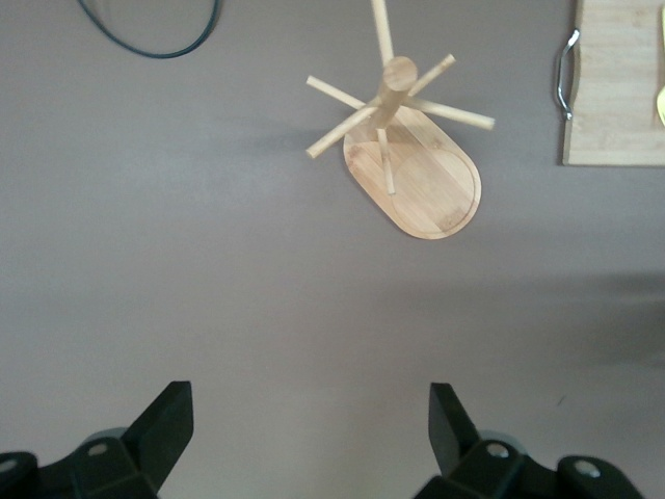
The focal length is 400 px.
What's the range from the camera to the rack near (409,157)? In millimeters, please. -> Roughly 566 mm from the viewpoint.
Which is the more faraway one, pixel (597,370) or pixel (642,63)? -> Pixel (597,370) is the more distant one.
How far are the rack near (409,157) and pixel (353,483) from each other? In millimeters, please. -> I'd say 523 mm.
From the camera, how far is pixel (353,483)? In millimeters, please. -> Depth: 652 mm.
